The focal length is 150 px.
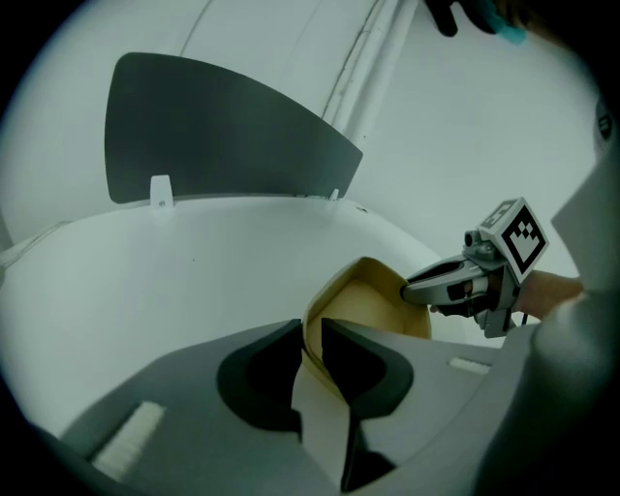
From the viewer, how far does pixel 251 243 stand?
21.1 cm

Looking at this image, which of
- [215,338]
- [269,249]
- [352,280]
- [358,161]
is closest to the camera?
[215,338]

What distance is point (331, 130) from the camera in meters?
0.377

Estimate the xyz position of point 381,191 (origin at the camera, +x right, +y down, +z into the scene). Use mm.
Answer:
(400, -315, 742)

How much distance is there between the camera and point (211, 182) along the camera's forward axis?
25.4 centimetres

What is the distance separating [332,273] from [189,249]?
0.671ft

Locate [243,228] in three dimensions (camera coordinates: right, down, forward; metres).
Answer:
(-0.112, -0.033, 0.234)

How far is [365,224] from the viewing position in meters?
0.531

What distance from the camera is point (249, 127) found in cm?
23.1

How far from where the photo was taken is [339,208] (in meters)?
0.568

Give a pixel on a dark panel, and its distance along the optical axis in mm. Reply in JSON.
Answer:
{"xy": [212, 137], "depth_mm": 197}

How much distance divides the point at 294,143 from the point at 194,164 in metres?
0.246

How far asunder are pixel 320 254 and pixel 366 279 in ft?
0.301

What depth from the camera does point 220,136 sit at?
0.676 ft

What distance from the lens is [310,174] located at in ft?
1.486

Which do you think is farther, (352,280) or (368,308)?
(352,280)

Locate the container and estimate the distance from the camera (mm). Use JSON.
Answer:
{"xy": [373, 300], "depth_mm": 175}

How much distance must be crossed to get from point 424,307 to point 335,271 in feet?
0.446
